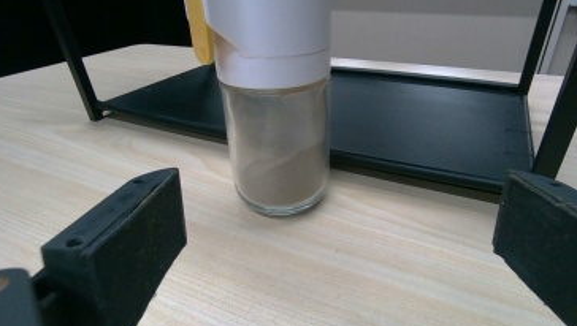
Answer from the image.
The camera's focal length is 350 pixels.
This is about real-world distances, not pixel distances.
[request] What's the distance between the spot at 21,103 and the spot at 194,282?
[reply] Around 438mm.
[request] Depth comparison between the spot at 194,282 and the spot at 458,182: which is farther?
[reply] The spot at 458,182 is more distant.
[request] Determine whether the spot at 21,103 or the spot at 263,45 is closer to the camera.
[reply] Should be the spot at 263,45.
[request] How distant is the spot at 452,260 from the spot at 349,143?
[reply] Around 145mm.
[request] What's the z-distance of the spot at 349,143 from the camera?
[reply] Roughly 320mm.
[request] depth check: the spot at 452,260 beyond the spot at 216,214? Write 1 for yes and 0 for no.
[reply] 0
[request] Distance from the spot at 216,214 to the spot at 458,182?
[reply] It's about 182mm.
